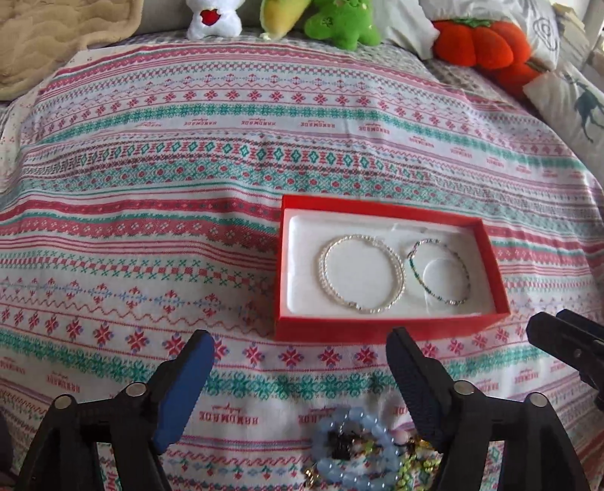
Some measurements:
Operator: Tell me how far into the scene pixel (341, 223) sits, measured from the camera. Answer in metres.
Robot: 0.214m
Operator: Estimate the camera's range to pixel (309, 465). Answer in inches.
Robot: 6.1in
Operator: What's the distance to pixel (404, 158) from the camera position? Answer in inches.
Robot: 12.3in
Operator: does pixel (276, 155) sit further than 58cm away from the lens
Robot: no
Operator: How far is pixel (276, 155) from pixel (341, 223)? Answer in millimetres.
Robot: 114mm
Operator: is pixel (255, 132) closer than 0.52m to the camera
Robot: yes
